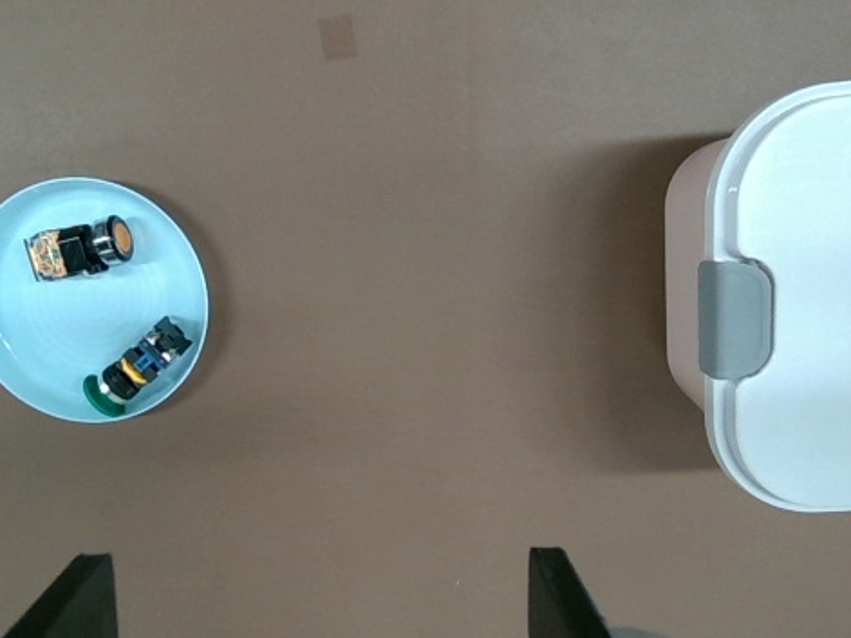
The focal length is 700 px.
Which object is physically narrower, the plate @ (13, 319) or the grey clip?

grey clip

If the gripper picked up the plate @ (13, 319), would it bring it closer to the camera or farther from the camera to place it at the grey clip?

closer

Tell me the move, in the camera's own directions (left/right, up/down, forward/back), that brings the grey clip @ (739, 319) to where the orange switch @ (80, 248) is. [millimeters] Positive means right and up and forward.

-404, 47, 125

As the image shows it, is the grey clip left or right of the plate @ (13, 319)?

right

